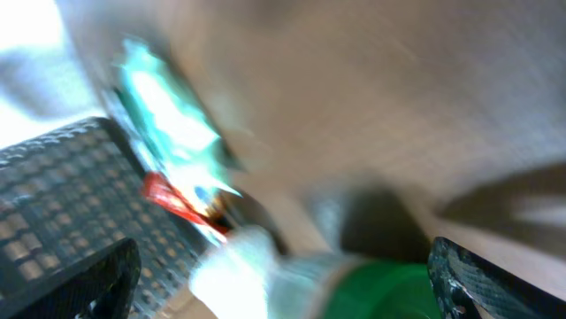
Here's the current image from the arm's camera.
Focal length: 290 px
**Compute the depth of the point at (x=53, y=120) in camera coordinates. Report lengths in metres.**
0.70m.

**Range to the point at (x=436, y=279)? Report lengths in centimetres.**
9cm.

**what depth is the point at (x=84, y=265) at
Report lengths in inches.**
3in.

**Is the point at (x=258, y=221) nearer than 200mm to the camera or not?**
No.

